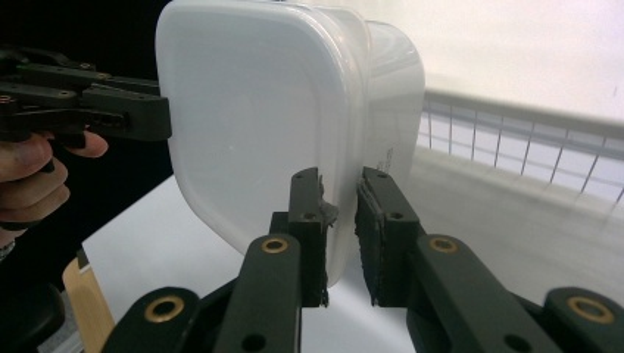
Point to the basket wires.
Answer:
(515, 147)

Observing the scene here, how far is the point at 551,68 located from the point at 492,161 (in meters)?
0.135

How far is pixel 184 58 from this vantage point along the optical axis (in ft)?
0.522

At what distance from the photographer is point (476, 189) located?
329mm

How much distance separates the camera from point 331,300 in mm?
305

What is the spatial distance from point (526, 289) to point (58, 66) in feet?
1.178

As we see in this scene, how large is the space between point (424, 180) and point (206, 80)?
274mm

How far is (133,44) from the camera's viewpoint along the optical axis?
97.0cm

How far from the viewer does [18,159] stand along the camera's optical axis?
6.08 inches

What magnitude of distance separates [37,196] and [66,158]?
32.41 inches

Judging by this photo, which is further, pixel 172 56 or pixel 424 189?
pixel 424 189

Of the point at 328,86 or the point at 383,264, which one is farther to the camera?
the point at 328,86

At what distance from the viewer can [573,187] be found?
1.024 ft

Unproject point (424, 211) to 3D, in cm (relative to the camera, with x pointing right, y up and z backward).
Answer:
(11.7, -3.5, -32.7)

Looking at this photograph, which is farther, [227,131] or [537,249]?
[537,249]

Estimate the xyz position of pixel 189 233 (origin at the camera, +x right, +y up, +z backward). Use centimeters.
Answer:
(-16.3, -7.5, -42.8)

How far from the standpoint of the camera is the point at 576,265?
251 millimetres

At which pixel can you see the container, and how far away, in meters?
(280, 125), 0.127 meters

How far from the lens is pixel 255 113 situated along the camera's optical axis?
0.138 metres
